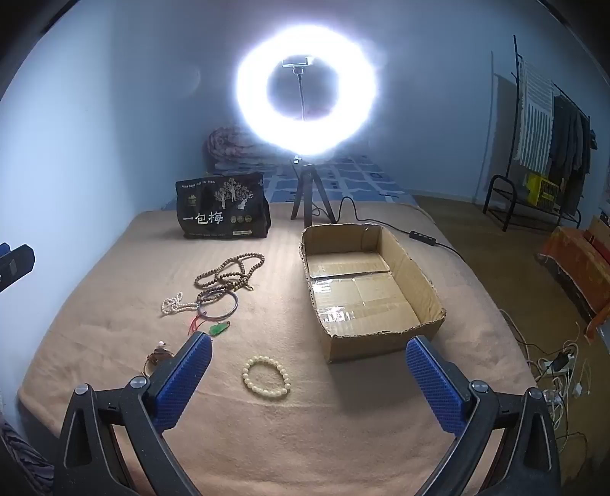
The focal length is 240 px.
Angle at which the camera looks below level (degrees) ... 32
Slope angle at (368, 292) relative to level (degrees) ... 1
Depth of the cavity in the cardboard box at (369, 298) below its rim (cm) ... 6
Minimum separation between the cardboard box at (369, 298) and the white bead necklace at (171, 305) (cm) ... 20
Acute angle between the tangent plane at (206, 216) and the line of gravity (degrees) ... 19
